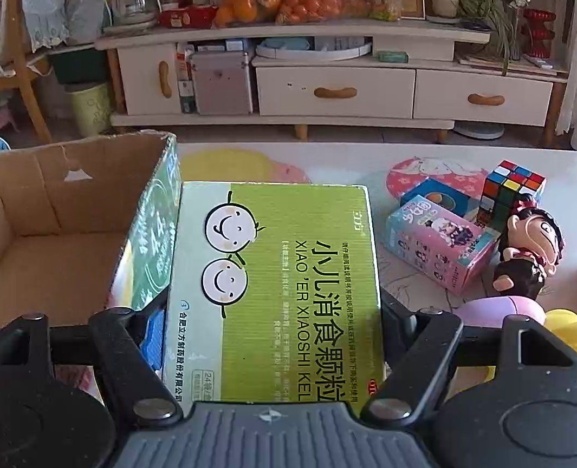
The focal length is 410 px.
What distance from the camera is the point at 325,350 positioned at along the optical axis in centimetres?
10.6

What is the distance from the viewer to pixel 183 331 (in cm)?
10.5

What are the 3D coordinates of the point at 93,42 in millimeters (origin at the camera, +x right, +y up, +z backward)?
(-778, 750, -1345)

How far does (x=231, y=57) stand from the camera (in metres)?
1.215

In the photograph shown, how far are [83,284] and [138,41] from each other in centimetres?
120.8

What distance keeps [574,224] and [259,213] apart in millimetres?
373

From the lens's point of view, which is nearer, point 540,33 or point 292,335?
point 292,335

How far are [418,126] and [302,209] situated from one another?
51.30 inches

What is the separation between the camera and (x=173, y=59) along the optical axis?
126.3 cm

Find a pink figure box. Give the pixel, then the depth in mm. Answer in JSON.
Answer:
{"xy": [438, 246], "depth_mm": 285}

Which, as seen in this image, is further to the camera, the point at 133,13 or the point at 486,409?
the point at 133,13

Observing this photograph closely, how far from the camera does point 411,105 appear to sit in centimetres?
125.2

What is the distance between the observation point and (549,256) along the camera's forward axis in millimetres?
264

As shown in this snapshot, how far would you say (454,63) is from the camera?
3.874 ft

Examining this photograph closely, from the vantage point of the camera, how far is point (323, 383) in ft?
0.338

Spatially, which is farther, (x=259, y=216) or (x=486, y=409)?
(x=259, y=216)

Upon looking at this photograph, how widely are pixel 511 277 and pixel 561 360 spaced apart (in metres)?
0.211

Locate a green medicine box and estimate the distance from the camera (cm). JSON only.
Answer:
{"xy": [276, 284], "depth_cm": 11.3}

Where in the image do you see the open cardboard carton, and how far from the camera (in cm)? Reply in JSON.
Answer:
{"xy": [26, 230], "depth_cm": 35.4}

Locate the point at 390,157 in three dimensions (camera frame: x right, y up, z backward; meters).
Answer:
(0.119, 0.088, -0.456)

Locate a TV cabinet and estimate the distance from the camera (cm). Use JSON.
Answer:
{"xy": [324, 90], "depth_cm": 125.0}
